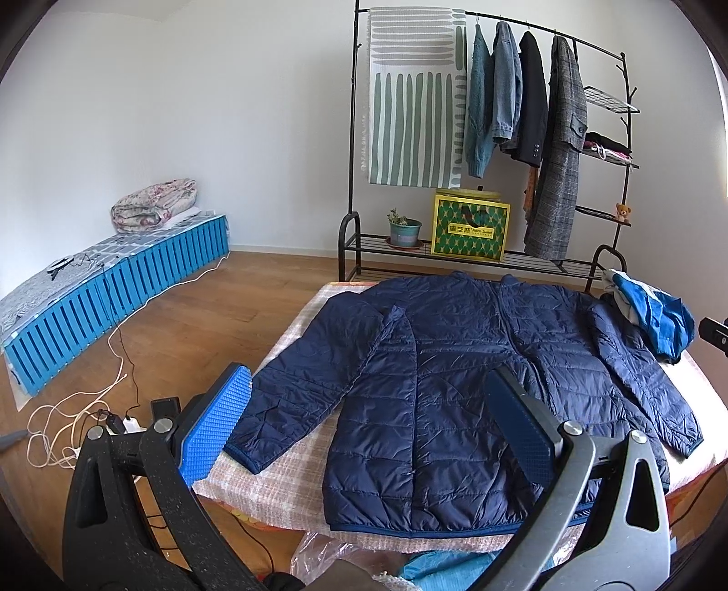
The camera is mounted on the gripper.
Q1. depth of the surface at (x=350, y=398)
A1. Around 413 millimetres.

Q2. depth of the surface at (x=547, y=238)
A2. Around 957 millimetres.

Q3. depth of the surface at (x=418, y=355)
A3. Around 490 millimetres.

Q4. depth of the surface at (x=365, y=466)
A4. Around 298 millimetres.

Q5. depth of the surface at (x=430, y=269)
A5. Around 1675 millimetres.

